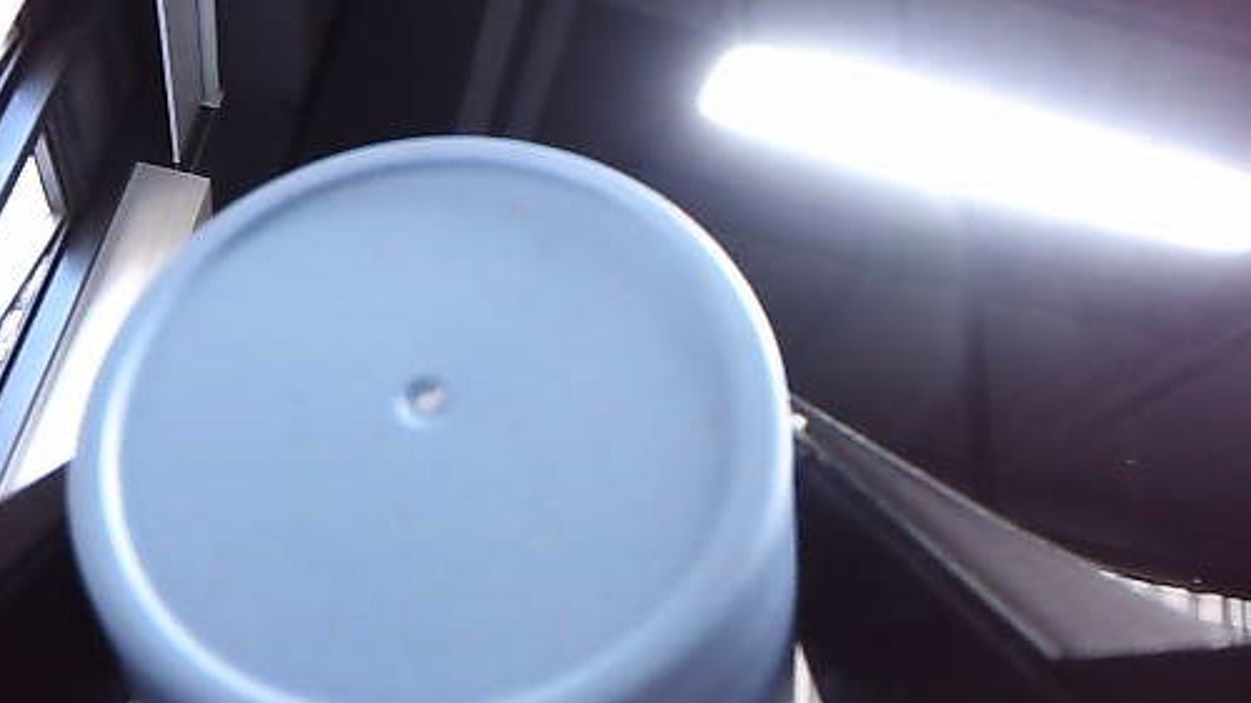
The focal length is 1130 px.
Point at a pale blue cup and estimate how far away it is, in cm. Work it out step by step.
Location: (429, 429)
Endpoints: (68, 469), (794, 469)
Span in the image = 794 − 68 = 726 px
True span ≈ 5.8 cm
Depth = focal length × true span ÷ span in the image = 1130 × 5.8 ÷ 726 = 9.0 cm
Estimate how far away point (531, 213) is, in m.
0.10
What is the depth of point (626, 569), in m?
0.08
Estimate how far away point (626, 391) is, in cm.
9.2
